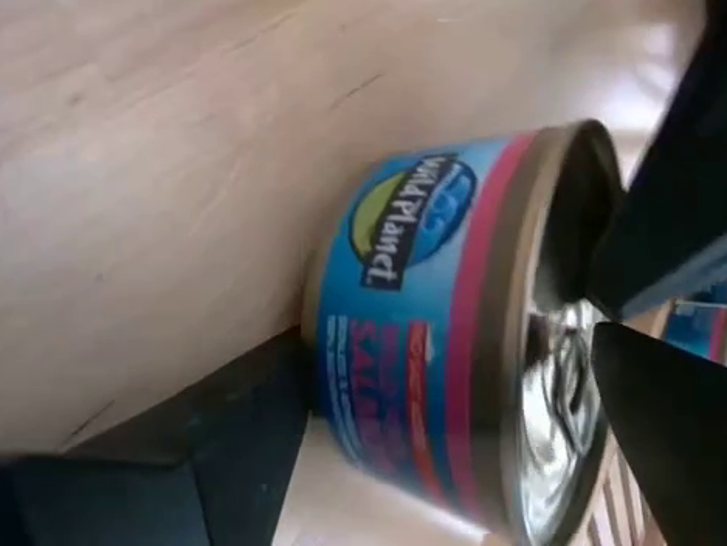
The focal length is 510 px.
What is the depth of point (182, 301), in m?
0.07
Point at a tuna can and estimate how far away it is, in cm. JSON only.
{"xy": [450, 314], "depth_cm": 7.9}
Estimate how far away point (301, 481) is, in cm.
9.9
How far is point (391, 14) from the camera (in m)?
0.10
